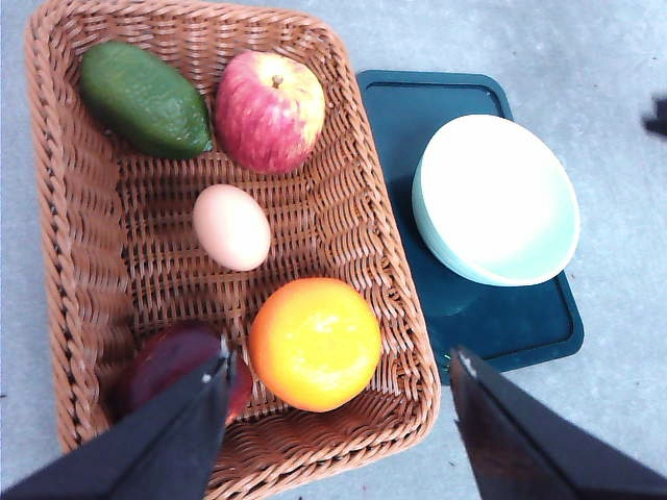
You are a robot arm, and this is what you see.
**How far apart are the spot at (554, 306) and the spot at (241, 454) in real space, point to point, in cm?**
About 29.4 cm.

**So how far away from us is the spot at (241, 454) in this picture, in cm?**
It's roughly 25.7 cm from the lens.

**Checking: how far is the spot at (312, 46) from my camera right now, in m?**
0.347 m from the camera.

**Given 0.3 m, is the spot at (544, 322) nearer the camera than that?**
no

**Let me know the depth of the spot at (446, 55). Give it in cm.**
46.8 cm from the camera.

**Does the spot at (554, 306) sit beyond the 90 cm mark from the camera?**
no

